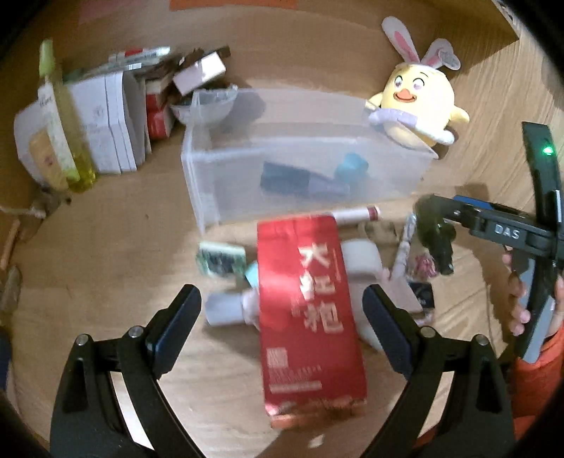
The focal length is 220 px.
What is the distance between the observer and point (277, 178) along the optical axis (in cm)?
16.5

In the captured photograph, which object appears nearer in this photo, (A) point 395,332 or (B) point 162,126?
(A) point 395,332

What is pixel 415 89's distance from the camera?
10.45 inches

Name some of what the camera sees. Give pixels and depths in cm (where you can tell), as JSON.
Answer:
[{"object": "teal roll", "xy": [350, 165], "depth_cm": 17.5}, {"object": "yellow bunny-eared plush chick", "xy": [416, 105], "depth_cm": 27.3}, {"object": "yellow-green bottle", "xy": [63, 119]}, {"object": "red box", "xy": [306, 310], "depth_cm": 11.8}, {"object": "red cap", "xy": [356, 214], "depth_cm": 20.0}, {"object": "clear plastic bin", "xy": [211, 197]}]

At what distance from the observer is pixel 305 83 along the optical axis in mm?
344

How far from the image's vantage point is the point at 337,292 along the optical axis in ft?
0.403

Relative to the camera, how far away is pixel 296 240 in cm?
14.0

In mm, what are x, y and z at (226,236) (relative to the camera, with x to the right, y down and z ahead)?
(-48, 7, 184)

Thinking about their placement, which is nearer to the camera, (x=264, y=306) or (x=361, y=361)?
(x=361, y=361)

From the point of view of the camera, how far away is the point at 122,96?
0.150 metres

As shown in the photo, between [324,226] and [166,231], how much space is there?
13.9 cm

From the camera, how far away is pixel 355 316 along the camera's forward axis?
4.89 inches

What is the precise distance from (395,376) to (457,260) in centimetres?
16.3

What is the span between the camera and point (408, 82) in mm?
270

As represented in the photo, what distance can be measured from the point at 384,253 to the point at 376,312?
11.3cm

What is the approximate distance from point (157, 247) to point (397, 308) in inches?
7.19

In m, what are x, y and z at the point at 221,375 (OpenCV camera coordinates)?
(-0.039, 0.096, 0.113)

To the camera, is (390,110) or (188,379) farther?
(390,110)
